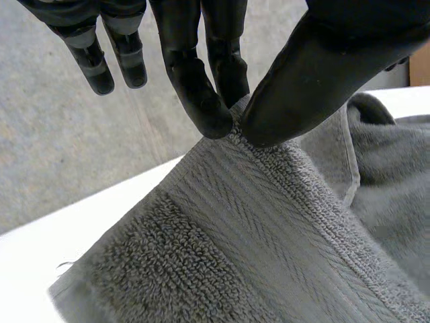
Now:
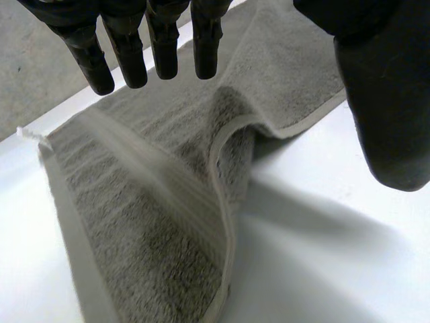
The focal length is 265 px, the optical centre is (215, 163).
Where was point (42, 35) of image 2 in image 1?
[93, 134]
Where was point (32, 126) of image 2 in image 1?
[55, 217]
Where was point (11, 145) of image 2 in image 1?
[27, 236]
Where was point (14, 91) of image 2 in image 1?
[50, 180]
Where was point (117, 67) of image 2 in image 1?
[152, 169]
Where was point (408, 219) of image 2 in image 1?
out of view
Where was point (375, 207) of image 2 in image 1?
out of view
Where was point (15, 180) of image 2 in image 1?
[13, 300]
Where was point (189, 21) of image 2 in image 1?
hidden
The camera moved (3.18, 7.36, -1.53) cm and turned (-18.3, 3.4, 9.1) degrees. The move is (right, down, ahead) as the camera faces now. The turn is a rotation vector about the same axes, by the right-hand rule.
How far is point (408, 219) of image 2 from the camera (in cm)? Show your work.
Same point in image 1: out of view, so can't triangulate
Depth ≈ 12.6 cm
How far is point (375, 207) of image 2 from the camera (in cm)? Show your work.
Same point in image 1: out of view, so can't triangulate
Depth ≈ 13.5 cm
